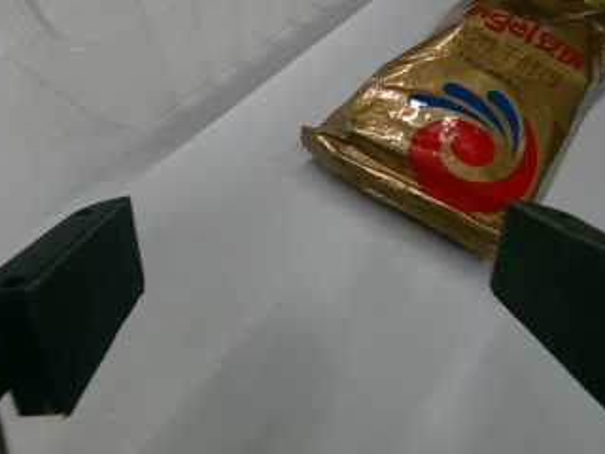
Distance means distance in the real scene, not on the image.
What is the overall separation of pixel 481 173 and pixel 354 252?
0.056 meters

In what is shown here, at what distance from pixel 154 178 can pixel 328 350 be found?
0.109 m

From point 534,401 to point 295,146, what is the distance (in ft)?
0.452

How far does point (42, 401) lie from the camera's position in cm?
6.6

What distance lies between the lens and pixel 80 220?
0.083 m

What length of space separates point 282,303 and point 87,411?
73 millimetres

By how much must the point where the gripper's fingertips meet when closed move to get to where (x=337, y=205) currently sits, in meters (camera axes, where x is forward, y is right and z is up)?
(0.065, 0.009, 0.011)

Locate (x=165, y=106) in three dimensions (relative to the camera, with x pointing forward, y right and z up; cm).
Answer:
(20.5, -6.9, 6.1)

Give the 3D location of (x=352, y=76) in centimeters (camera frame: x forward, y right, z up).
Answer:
(22.7, 2.7, 8.3)

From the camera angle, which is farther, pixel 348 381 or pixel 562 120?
pixel 562 120

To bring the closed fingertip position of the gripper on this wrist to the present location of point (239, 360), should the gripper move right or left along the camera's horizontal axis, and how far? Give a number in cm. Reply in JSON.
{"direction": "left", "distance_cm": 2.8}

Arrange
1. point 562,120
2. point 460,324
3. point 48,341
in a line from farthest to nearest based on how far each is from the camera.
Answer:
1. point 562,120
2. point 460,324
3. point 48,341

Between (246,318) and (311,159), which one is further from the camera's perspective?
(311,159)

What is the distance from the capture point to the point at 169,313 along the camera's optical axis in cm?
14.8

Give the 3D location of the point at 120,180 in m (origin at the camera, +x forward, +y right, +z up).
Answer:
(0.184, -0.083, 0.021)

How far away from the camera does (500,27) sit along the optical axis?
0.188 metres

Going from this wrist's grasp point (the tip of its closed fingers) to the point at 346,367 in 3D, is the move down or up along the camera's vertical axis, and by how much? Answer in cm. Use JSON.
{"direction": "down", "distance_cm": 4.5}

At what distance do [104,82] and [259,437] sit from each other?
0.504ft

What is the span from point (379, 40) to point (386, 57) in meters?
0.017

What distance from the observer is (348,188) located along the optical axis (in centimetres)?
18.2

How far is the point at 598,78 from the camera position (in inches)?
7.70

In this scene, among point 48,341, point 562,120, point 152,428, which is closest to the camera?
point 48,341

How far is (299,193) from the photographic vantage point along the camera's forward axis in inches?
7.10

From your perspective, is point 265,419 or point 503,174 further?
point 503,174

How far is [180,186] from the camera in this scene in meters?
0.182

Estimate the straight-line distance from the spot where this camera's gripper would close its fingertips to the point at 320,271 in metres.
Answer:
0.049

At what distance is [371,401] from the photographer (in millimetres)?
132
